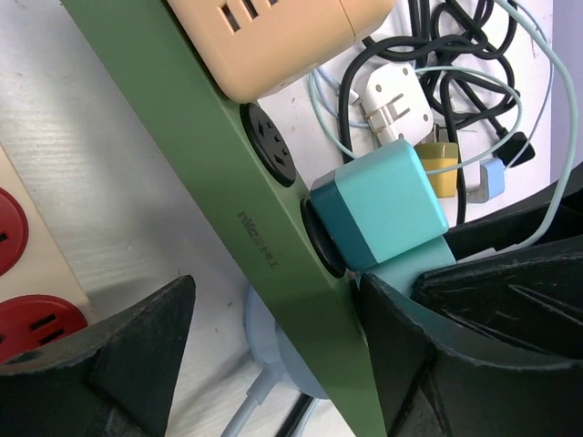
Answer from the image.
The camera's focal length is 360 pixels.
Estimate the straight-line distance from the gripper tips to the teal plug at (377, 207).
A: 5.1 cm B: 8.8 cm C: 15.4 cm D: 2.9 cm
A: 5.1 cm
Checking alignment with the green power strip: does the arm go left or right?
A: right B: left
B: left
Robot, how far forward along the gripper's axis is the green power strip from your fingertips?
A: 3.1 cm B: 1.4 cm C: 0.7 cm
A: 3.1 cm
